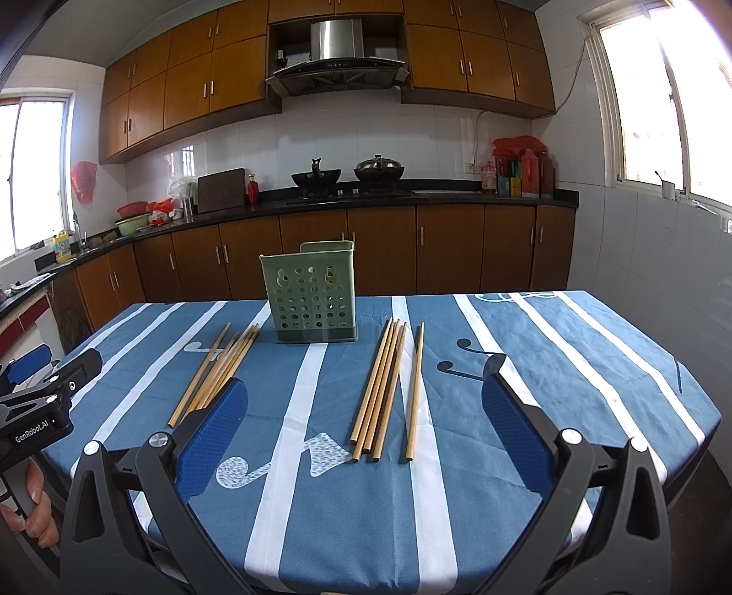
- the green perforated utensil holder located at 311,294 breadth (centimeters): 13
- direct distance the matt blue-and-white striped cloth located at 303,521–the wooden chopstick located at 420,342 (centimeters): 30
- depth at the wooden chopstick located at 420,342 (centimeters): 41
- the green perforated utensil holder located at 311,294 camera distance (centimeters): 40
